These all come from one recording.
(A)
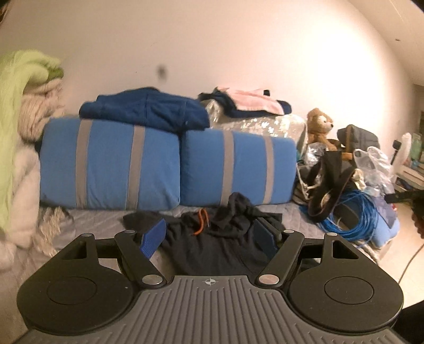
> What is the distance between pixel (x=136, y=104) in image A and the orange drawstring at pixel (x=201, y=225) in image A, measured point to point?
52.0 cm
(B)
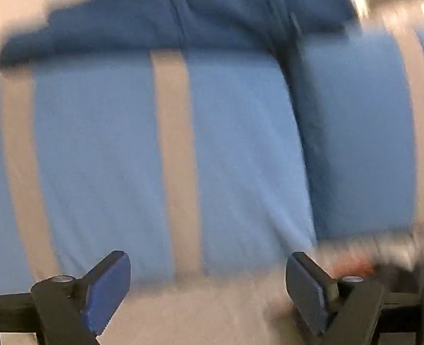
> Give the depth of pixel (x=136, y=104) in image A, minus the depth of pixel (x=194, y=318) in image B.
23.3 cm
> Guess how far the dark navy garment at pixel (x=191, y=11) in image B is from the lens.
50.5 cm
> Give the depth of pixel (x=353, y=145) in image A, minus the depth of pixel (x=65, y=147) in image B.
53.7 cm
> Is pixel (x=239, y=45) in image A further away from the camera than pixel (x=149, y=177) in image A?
yes
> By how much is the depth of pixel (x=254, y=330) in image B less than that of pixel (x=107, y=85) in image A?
31.8 cm
